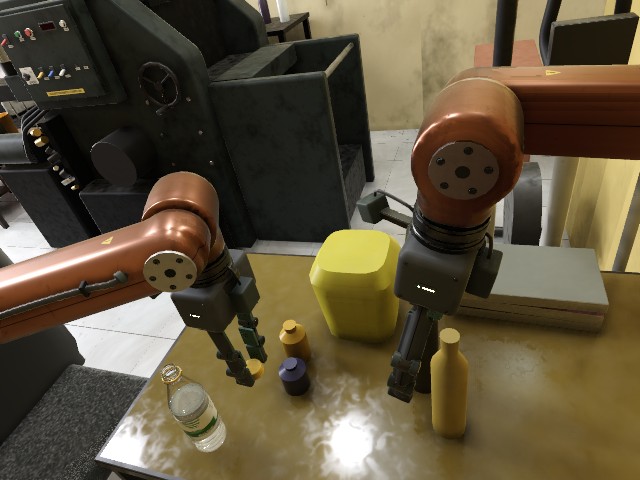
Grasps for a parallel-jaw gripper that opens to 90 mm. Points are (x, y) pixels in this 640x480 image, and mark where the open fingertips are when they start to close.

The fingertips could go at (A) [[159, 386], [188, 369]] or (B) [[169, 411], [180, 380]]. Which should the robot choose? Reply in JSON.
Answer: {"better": "A", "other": "finger_hits_object"}

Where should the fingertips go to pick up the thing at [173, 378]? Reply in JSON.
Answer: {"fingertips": [[161, 392], [190, 372]]}

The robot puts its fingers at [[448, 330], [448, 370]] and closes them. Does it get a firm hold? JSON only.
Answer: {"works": true}

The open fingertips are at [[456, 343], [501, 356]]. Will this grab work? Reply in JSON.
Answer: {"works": false, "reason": "finger_hits_object"}

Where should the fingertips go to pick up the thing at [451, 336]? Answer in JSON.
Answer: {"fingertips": [[428, 344], [470, 358]]}

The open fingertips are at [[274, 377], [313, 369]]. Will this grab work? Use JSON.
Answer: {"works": true}

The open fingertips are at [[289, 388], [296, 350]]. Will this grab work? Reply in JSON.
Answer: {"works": false, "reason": "blocked"}

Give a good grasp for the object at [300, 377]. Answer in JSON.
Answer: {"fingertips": [[276, 381], [311, 367]]}

